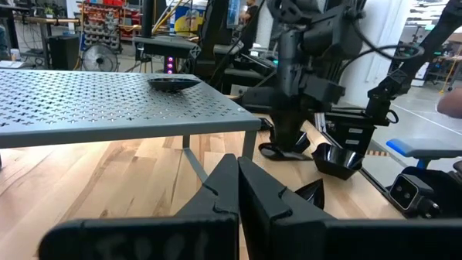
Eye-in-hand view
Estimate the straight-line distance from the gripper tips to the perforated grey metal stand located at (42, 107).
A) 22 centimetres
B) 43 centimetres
A)
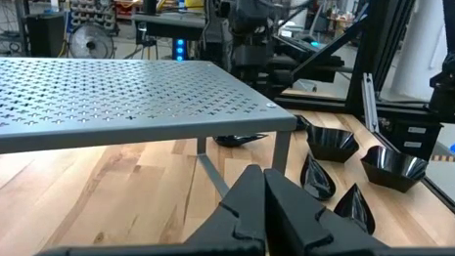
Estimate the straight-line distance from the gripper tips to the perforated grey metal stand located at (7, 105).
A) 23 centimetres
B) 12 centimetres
A)
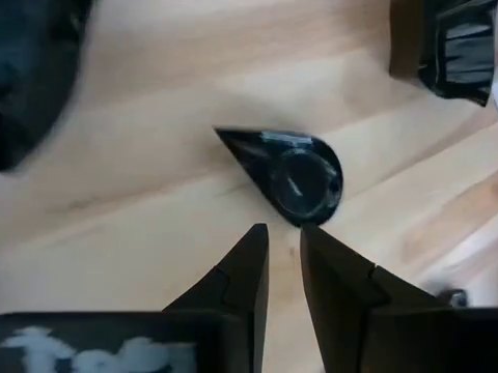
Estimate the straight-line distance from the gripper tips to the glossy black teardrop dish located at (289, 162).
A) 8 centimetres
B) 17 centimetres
A)
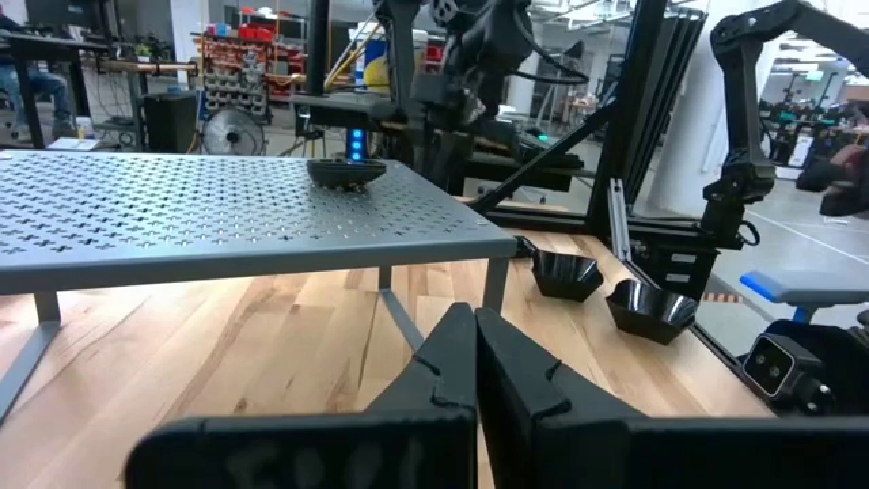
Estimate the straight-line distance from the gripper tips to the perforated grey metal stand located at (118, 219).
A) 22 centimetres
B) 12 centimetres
A)
